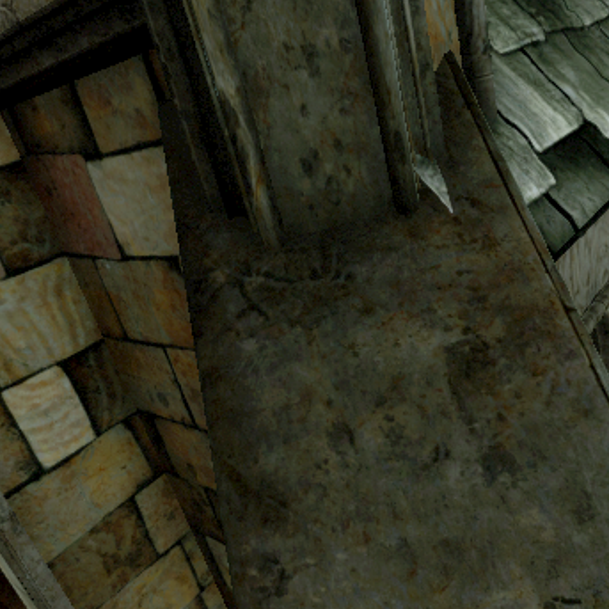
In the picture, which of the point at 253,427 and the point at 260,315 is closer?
the point at 253,427

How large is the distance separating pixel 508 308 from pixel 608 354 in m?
2.71

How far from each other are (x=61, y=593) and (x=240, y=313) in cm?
232

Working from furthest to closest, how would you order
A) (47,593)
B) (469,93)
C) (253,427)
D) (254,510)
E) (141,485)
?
1. (141,485)
2. (47,593)
3. (469,93)
4. (253,427)
5. (254,510)

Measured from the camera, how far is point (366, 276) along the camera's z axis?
4.67 ft

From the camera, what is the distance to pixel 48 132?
248 centimetres

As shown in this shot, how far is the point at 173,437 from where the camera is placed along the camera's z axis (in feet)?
9.97

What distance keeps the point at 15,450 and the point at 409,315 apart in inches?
87.7

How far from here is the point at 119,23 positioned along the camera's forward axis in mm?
1827

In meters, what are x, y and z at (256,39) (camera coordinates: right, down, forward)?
(-0.10, -0.60, 1.36)

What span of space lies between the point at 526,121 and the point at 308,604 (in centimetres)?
167

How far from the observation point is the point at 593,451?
3.71ft

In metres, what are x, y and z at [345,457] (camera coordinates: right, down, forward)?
(0.09, 0.34, 1.21)

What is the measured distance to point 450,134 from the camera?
1600mm

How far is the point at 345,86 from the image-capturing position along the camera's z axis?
140 centimetres

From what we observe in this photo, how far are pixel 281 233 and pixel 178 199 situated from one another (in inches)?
13.5

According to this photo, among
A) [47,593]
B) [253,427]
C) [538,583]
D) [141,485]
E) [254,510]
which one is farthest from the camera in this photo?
[141,485]

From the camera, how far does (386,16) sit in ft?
4.45

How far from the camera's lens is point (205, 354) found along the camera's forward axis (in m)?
1.40

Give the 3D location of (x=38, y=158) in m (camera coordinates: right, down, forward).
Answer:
(-1.15, -0.62, 2.64)

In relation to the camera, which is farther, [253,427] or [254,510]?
[253,427]

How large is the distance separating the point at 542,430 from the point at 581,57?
208cm

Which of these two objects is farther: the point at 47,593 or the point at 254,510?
the point at 47,593
